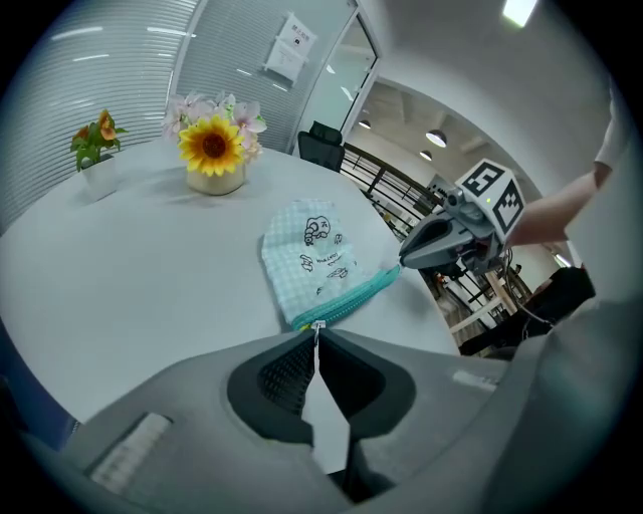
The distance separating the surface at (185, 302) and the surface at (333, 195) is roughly 0.48m.
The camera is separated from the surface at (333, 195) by 0.49m.
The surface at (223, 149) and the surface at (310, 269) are 0.22m apart.
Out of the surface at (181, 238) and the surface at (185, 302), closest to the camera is the surface at (185, 302).
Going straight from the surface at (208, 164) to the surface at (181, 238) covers 0.12m.
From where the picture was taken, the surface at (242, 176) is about 0.29m away.
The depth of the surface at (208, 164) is 0.18m.
